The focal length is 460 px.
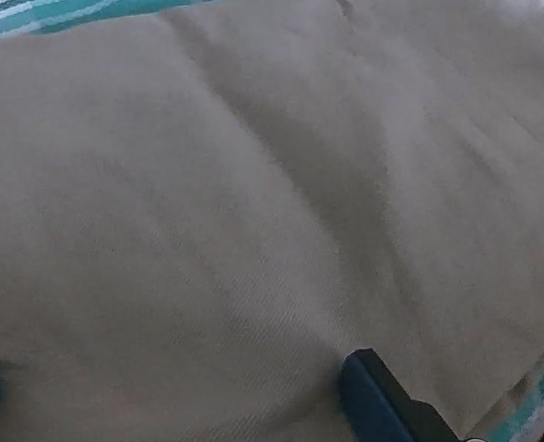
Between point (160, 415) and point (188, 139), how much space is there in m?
0.08

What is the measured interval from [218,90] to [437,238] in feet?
0.28

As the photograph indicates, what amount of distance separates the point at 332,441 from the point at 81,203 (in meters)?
0.10

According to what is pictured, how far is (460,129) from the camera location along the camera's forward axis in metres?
0.17

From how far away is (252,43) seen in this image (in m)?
0.17

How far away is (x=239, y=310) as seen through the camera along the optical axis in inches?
4.65

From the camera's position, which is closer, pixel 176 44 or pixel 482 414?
pixel 482 414

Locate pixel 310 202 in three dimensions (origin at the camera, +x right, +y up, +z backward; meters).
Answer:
(0.012, 0.006, -0.135)

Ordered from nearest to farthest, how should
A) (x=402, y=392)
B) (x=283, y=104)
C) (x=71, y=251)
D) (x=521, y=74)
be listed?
(x=402, y=392) → (x=71, y=251) → (x=283, y=104) → (x=521, y=74)

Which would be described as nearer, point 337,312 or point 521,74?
point 337,312

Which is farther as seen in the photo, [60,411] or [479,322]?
[479,322]

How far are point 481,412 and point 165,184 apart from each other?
12.0 cm

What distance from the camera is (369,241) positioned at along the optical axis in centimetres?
13.3

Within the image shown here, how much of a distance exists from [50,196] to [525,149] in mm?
184

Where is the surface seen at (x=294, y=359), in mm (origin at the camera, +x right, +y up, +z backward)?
(7, -36, -116)

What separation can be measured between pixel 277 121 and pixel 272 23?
0.06 m

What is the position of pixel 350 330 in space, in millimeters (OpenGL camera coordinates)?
(22, -29, -122)

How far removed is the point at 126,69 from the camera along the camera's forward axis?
0.15m

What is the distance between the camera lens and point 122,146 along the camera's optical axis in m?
0.14

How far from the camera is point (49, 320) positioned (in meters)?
0.11

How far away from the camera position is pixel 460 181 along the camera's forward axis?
5.97 inches

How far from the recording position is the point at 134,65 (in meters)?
0.16

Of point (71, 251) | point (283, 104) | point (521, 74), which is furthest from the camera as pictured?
point (521, 74)
